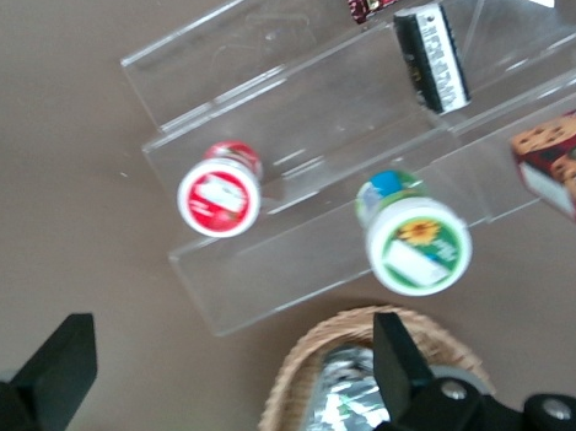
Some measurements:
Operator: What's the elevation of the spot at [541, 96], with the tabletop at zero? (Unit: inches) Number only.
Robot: 5.8
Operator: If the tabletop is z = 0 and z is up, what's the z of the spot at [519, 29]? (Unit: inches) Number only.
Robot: 0.8
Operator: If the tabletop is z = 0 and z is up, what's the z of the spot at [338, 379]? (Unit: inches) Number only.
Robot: 3.3
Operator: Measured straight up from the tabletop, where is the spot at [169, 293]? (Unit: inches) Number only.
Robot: 0.0
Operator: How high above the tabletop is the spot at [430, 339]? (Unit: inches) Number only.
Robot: 1.5
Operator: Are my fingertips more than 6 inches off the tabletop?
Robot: Yes
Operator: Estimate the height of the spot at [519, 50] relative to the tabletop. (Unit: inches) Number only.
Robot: 0.8
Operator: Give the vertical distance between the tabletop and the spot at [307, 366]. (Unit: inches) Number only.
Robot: 1.8
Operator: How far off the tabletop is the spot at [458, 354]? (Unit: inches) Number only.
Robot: 2.0
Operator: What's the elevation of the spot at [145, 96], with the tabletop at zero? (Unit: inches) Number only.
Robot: 0.0
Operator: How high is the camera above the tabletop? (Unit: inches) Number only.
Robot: 18.9
